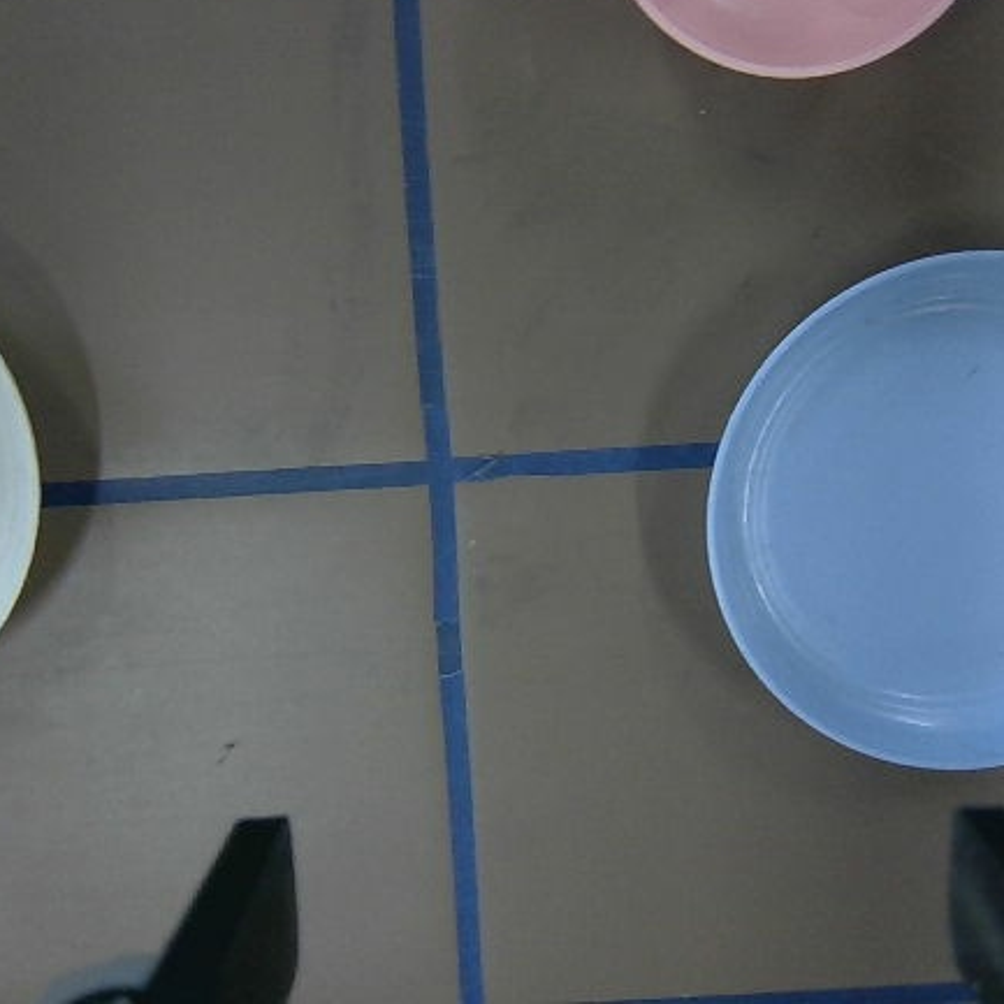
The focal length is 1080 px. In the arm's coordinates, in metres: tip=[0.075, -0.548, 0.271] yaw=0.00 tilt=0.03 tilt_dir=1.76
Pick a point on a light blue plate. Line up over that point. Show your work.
Light blue plate: at (972, 506)
Where the gripper would land: (572, 536)
Error right in the picture ≈ 0.159 m
Error up in the picture ≈ 0.008 m
Picture right, in the arm's axes = (cos(yaw), sin(yaw)) = (cos(0.00), sin(0.00)) = (1.000, 0.000)
Picture up, in the arm's axes = (-sin(yaw), cos(yaw)) = (0.000, 1.000)
Move = error right × picture right + error up × picture up = 0.159 × (1.000, 0.000) + 0.008 × (0.000, 1.000) = (0.159, 0.008) m
Goal = tip + move = (0.075, -0.548) + (0.159, 0.008) = (0.234, -0.540) m
Distance to move = √(0.159² + 0.008²) = 0.159 m
Lined up before moving (within 0.02 m)? 0.159 ≥ 0.02, so no
